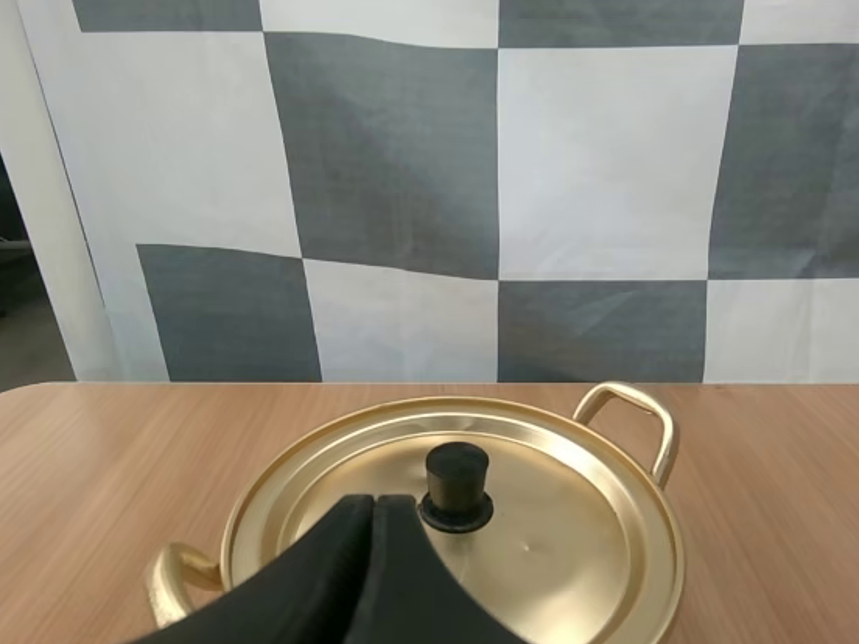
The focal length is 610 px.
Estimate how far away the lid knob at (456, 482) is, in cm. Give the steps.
Physical size ≈ 3.3 cm
Opposite edges: (456, 442), (456, 532)
Size in pixels = 532 − 442 = 90 px
Depth = focal length × physical size / size in pixels = 610 × 3.3 / 90 = 22.4 cm
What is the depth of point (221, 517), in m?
0.339
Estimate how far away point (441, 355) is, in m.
0.484
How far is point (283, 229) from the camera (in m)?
0.467
